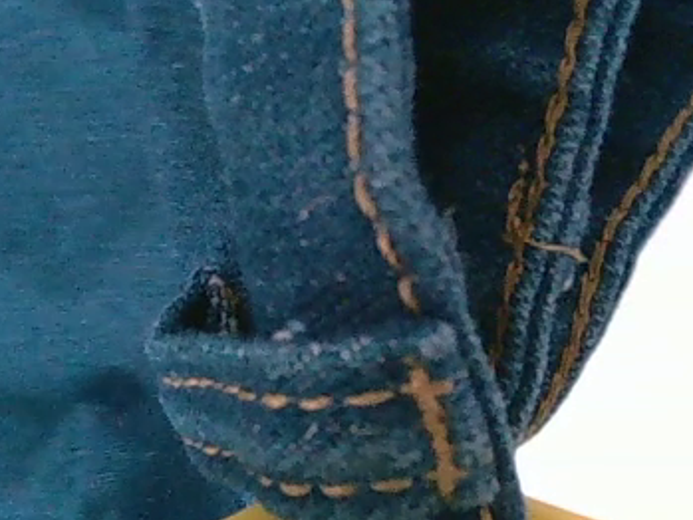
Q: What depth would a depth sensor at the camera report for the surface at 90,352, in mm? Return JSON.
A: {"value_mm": 220}
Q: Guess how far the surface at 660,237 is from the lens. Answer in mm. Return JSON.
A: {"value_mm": 193}
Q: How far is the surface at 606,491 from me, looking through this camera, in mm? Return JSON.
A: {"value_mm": 207}
